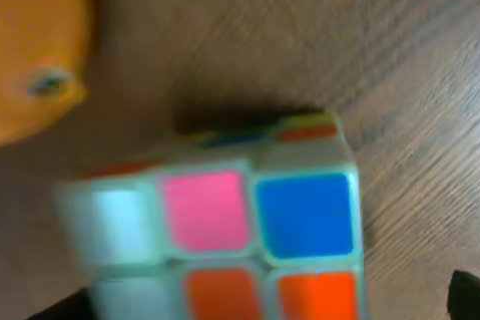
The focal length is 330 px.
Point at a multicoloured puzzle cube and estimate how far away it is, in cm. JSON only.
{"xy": [215, 226], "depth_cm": 6.0}
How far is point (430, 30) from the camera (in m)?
0.10
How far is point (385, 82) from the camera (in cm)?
10.4
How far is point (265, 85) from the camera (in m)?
0.11
